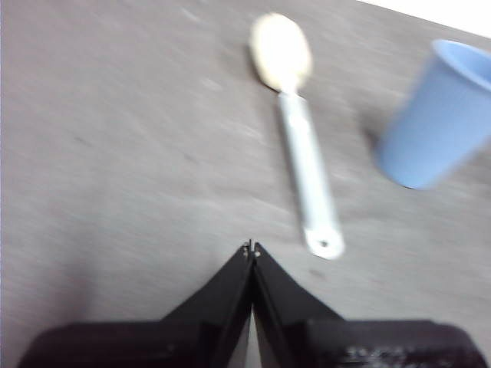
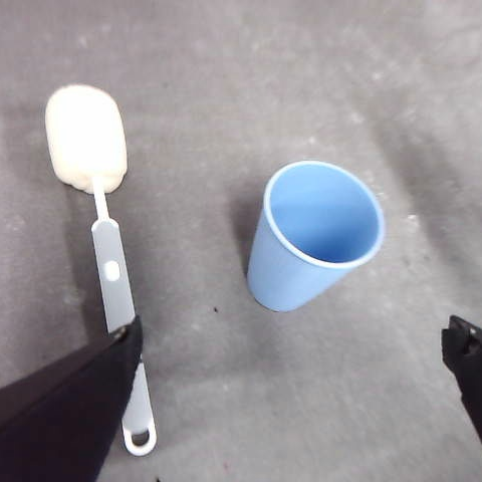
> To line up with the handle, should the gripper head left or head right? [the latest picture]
Left.
